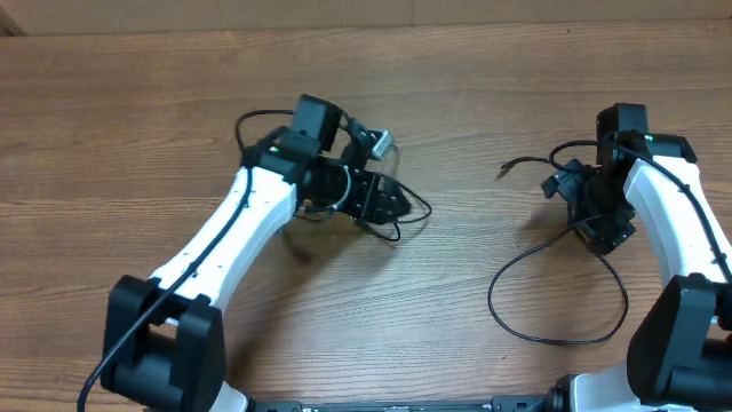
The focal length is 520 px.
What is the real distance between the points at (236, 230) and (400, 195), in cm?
30.3
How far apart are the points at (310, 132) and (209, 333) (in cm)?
29.2
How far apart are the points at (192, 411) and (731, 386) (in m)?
0.458
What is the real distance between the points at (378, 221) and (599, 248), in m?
0.333
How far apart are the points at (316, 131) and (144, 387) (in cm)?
33.4
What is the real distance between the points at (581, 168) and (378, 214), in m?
0.319
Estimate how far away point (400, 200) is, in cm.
74.9
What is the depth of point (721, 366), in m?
0.447
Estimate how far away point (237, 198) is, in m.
0.525
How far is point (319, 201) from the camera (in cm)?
69.2
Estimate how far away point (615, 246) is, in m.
0.760
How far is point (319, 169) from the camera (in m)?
0.611
